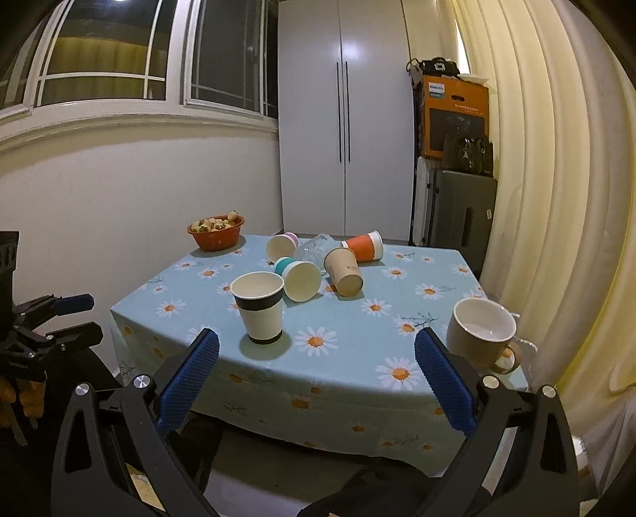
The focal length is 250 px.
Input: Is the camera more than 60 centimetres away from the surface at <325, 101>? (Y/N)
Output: Y
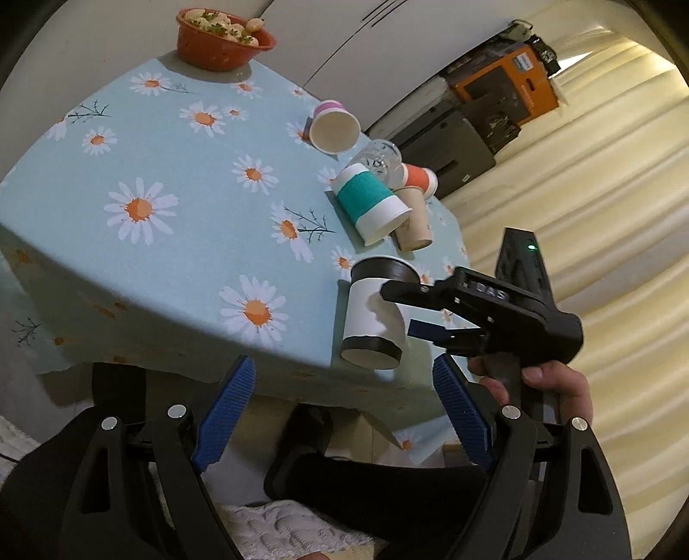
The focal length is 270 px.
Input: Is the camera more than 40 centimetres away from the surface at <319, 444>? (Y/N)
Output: Y
